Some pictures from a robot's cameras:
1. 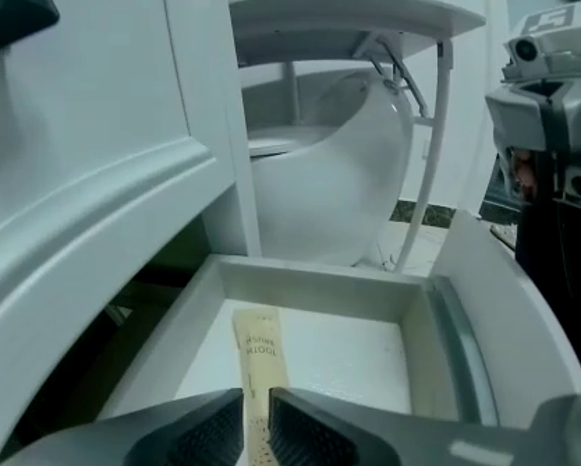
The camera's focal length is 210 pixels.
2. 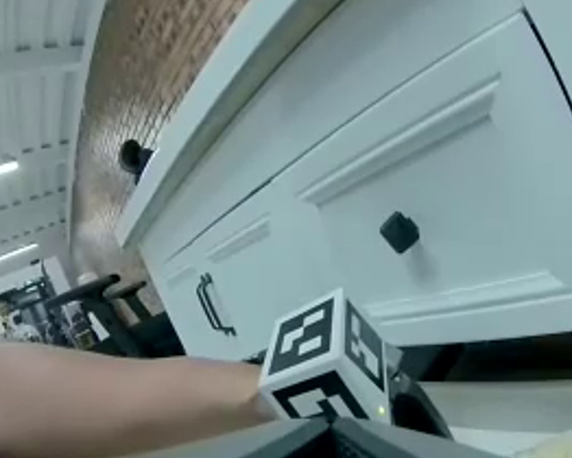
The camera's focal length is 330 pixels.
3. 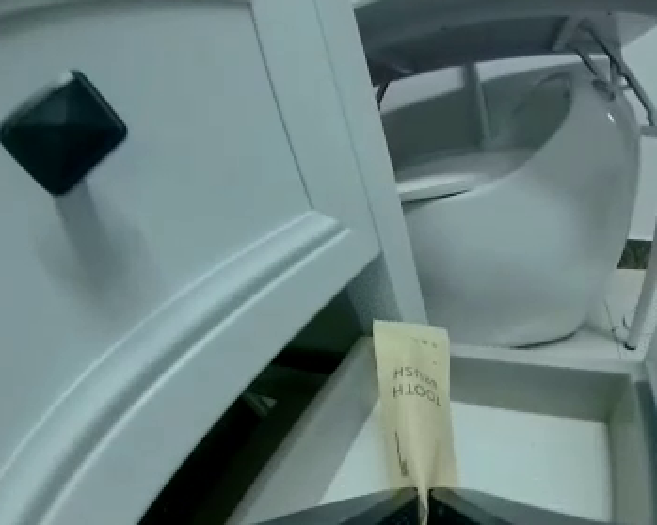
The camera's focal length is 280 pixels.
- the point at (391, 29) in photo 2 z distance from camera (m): 0.224
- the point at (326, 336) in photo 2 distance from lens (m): 0.192
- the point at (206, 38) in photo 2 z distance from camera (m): 1.122
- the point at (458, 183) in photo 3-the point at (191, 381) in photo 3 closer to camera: point at (191, 381) in photo 3
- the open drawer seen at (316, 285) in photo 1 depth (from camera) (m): 0.212
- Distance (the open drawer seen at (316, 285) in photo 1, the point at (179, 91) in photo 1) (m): 0.195
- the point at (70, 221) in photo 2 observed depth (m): 4.366
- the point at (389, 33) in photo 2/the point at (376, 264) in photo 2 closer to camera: point at (389, 33) in photo 2
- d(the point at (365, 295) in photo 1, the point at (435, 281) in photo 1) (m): 0.071
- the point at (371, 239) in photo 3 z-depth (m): 0.191
